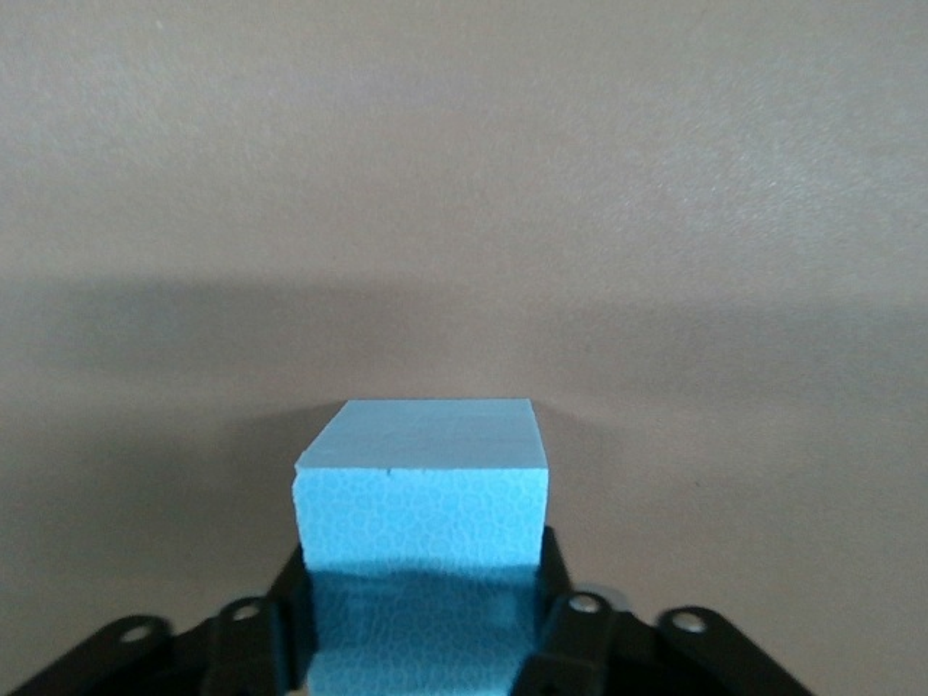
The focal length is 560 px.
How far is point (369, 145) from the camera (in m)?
0.164
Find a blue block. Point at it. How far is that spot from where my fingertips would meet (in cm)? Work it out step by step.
Where the fingertips would meet: pixel (430, 554), depth ≈ 16.4 cm
Blue block: pixel (421, 496), depth ≈ 12.7 cm
Forward = object depth - fingertip depth = 12.7 - 16.4 = -3.7 cm
Right of the fingertips ≈ 0.0 cm
Down from the fingertips ≈ -2.7 cm
Total distance = √(forward² + right² + down²) = √((-3.7)² + 0.0² + (-2.7)²) = 4.6 cm
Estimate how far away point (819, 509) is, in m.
0.183
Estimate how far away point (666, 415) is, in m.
0.178
